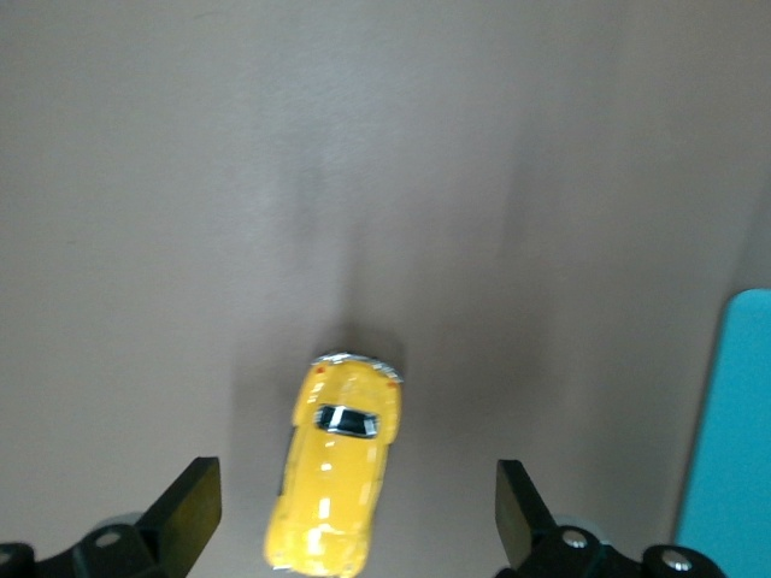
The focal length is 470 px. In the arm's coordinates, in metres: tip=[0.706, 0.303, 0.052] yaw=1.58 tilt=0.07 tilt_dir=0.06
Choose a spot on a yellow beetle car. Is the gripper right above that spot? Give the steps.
Yellow beetle car: at (346, 416)
Spot straight below the gripper: (364, 428)
Gap right in the image: about -0.008 m
Gap up in the image: about 0.006 m
Image right, in the arm's axes = (cos(yaw), sin(yaw)) = (cos(1.58), sin(1.58)) = (-0.009, 1.000)
Image up, in the arm's axes = (-sin(yaw), cos(yaw)) = (-1.000, -0.009)
Move = gap right * image right + gap up * image up = -0.008 * (-0.009, 1.000) + 0.006 * (-1.000, -0.009) = (-0.006, -0.008) m
New position = tip + move = (0.706, 0.303) + (-0.006, -0.008) = (0.700, 0.295) m
Length of the move = sqrt((-0.006)^2 + (-0.008)^2) = 0.010 m
Lined up (within 0.02 m)? 0.010 < 0.02, so yes
